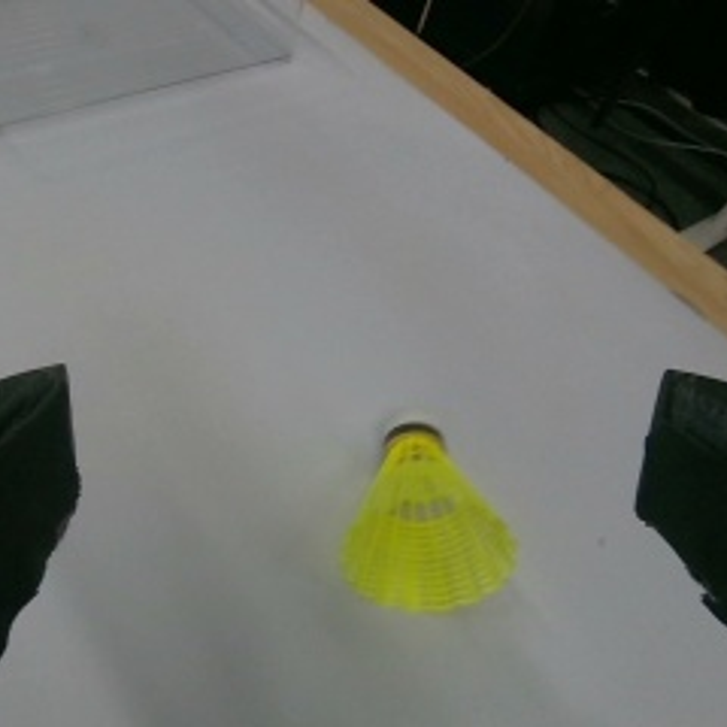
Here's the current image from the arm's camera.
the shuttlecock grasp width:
6.0 centimetres
